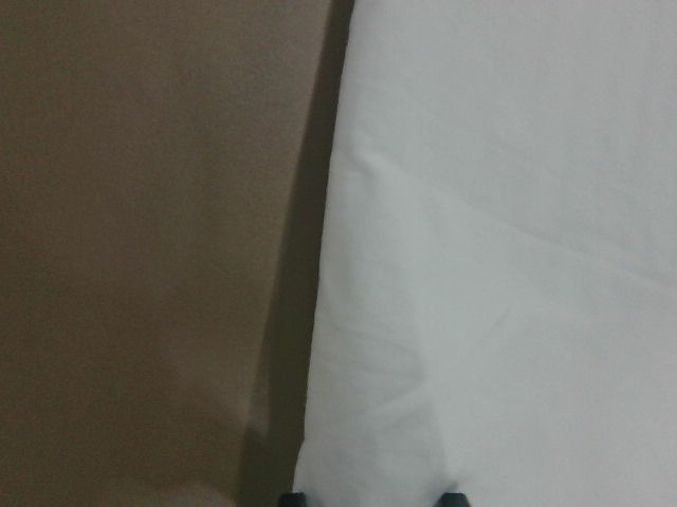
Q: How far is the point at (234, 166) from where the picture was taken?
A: Close to 14 centimetres.
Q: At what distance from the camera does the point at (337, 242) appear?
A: The camera is 16 centimetres from the point at (337, 242).
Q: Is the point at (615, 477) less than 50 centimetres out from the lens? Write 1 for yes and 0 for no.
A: 1
